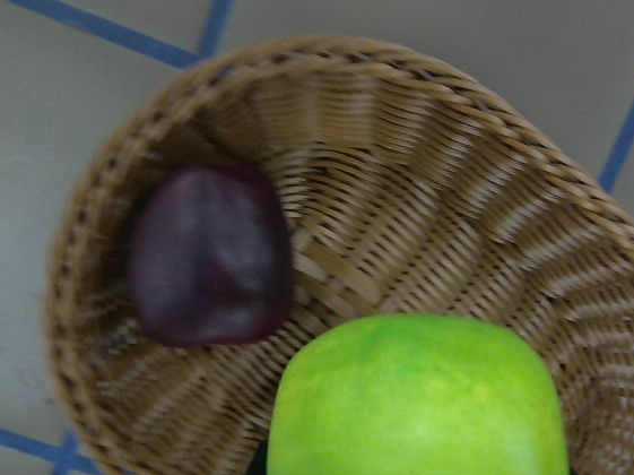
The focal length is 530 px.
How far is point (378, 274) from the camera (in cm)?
29.2
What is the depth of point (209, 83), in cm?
22.1
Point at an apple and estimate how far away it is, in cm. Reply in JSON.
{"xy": [418, 432], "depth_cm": 12.5}
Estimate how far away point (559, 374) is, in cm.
30.3
